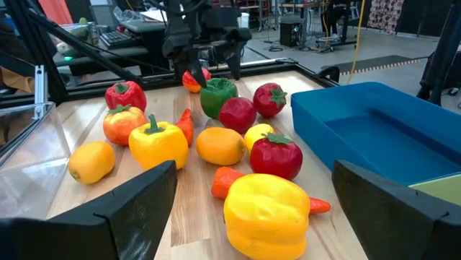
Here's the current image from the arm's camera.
Q1. If x were measured rightward from the left edge, which of the blue tray @ x=365, y=125 and the image centre would have the higher x, the object or the centre?
A1. the object

Q2. If a pan meant to centre the blue tray @ x=365, y=125 went the right way but far too far, which edge of the view would the blue tray @ x=365, y=125 drift toward, left or right?
A2. left

